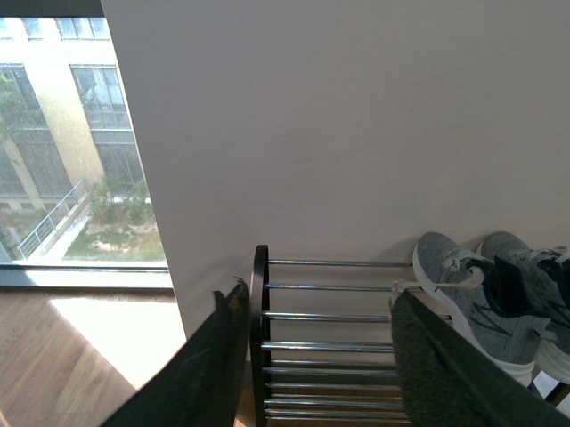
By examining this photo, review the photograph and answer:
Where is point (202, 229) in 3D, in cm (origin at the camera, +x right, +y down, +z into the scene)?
(-14.1, 2.0, 61.5)

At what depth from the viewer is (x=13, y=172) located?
49.08 inches

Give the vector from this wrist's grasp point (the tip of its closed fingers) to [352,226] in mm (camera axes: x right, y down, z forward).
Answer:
(103, -8, 488)

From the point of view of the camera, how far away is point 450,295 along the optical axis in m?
0.437

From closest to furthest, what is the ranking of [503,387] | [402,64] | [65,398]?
[503,387] < [402,64] < [65,398]

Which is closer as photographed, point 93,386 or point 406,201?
point 406,201

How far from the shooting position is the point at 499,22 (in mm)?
433

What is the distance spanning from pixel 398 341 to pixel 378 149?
463mm

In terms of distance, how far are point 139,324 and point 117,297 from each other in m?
0.199

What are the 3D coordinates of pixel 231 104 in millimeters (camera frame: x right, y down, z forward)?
(-75, -160, 496)

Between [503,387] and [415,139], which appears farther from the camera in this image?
[415,139]

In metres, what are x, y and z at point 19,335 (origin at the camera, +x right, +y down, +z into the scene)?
(-0.981, 0.434, 1.302)

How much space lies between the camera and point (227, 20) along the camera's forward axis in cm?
44.1

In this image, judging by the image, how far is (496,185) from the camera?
54.5 cm

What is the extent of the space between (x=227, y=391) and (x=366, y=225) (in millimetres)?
532

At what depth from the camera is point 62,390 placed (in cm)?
111.8

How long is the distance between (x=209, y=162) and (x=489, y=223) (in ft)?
1.520

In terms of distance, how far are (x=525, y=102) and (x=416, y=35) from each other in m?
0.184

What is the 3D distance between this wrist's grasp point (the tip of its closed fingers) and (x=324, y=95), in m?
0.428

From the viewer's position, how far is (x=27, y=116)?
3.720 feet

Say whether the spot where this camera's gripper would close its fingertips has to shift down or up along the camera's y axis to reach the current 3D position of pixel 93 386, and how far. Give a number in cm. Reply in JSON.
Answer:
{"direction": "down", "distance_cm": 52.0}

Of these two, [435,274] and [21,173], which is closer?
[435,274]

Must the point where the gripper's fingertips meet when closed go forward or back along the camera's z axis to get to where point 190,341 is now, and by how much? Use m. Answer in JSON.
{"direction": "back", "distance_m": 0.027}

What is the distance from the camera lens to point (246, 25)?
442 mm

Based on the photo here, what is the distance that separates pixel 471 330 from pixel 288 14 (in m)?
0.436

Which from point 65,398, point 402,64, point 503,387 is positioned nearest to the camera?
point 503,387

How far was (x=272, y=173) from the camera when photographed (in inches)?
21.63
